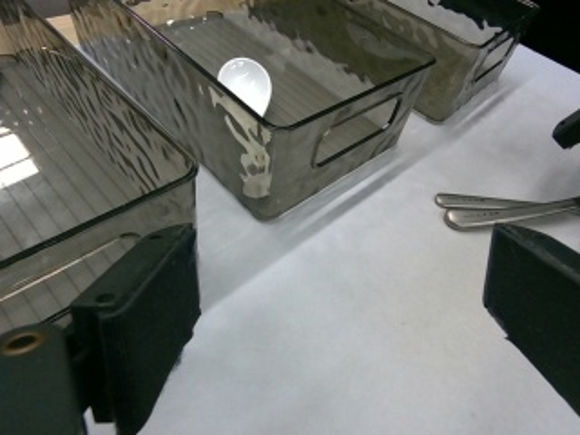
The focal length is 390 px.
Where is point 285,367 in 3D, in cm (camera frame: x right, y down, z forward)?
(-0.2, 7.5, 19.8)

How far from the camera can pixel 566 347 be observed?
0.072m

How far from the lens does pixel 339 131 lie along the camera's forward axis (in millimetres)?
322

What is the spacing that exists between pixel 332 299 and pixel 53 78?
0.237 m

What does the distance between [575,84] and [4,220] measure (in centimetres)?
57.0

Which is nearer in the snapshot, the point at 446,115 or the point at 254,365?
the point at 254,365

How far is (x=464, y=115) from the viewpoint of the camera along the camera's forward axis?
36.9cm

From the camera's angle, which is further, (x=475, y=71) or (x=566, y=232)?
(x=475, y=71)

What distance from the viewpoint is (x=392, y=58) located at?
295 millimetres

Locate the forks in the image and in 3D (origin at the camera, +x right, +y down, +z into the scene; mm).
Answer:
(526, 209), at (179, -6, 287)

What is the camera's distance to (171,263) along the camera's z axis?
82 mm

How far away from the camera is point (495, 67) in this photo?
1.241 ft

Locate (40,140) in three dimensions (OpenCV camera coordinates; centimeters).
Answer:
(-16.6, -5.2, 27.1)

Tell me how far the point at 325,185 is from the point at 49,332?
8.82 inches

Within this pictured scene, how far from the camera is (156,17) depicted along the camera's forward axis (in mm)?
387

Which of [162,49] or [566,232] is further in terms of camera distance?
[566,232]

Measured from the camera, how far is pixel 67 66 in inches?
9.28

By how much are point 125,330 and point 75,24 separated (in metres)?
0.362
